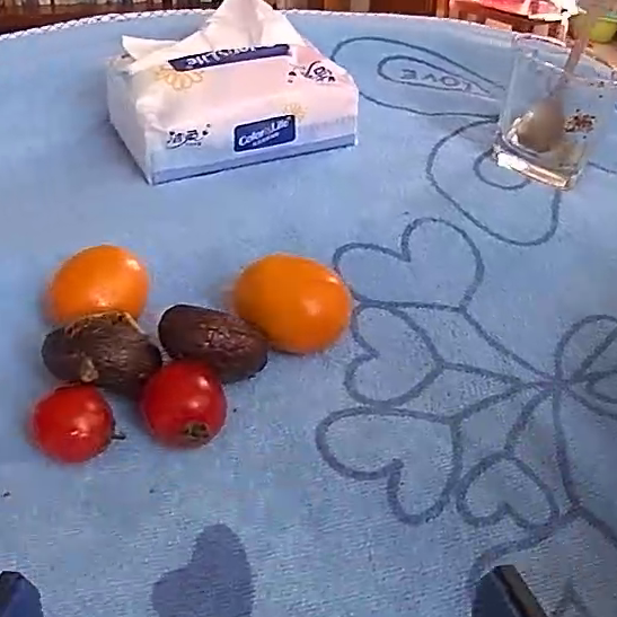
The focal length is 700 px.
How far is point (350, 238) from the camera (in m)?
0.313
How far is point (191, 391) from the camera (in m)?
0.225
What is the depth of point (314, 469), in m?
0.230
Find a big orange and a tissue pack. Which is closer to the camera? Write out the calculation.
Big orange: pixel (104, 279), depth ≈ 25.4 cm
Tissue pack: pixel (229, 95), depth ≈ 33.7 cm
Comparison: 25.4 < 33.7
Answer: big orange
